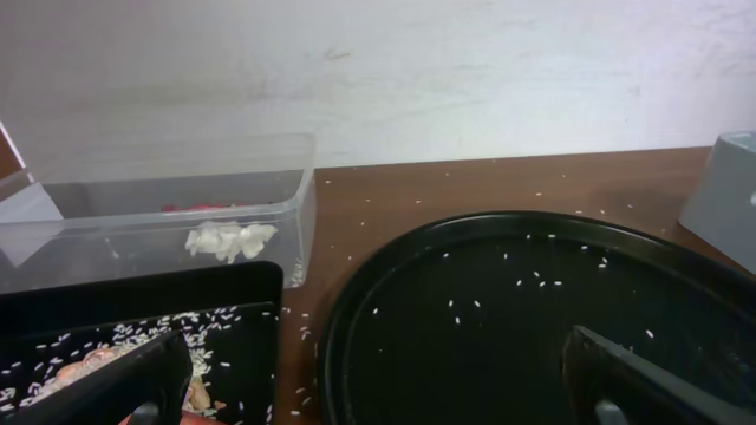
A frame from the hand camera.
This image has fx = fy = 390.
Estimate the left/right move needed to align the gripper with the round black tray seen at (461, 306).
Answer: Right by 2.9 in.
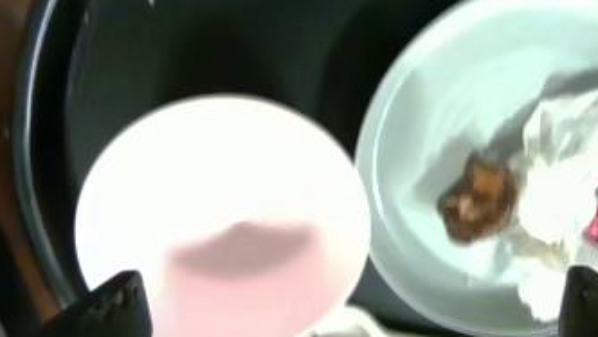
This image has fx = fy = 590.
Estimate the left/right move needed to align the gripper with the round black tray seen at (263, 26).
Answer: Left by 1.7 in.
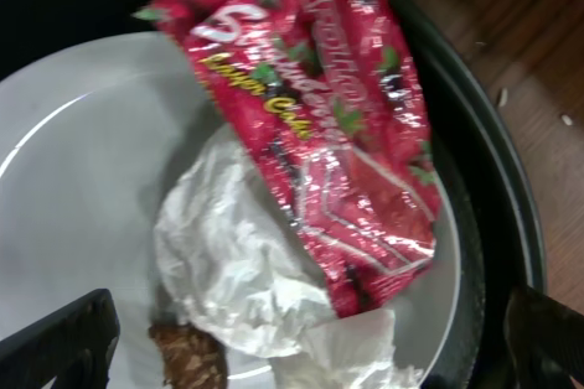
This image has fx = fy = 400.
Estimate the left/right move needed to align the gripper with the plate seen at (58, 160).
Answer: Left by 3.5 in.
